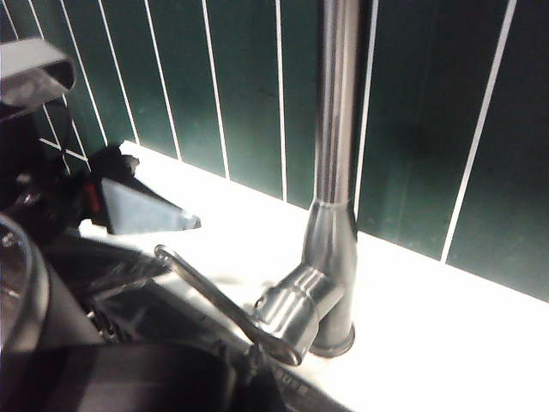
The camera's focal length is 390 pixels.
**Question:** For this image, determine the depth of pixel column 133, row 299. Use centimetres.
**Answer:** 35.6 centimetres

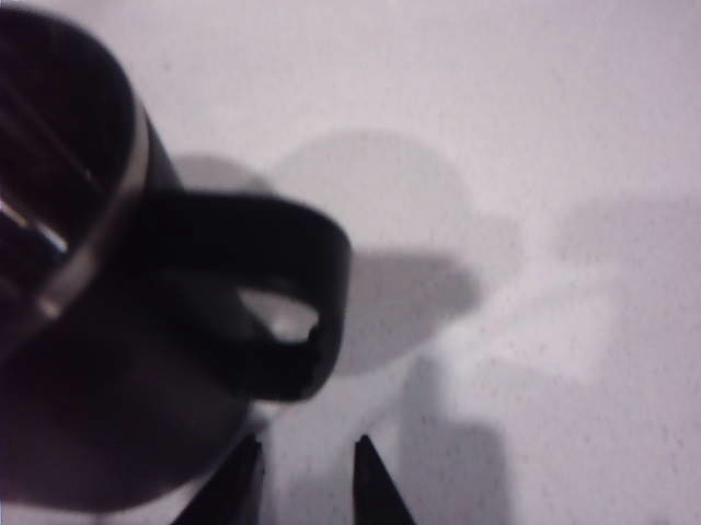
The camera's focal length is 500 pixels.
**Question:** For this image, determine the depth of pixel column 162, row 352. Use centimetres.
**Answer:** 9.6 centimetres

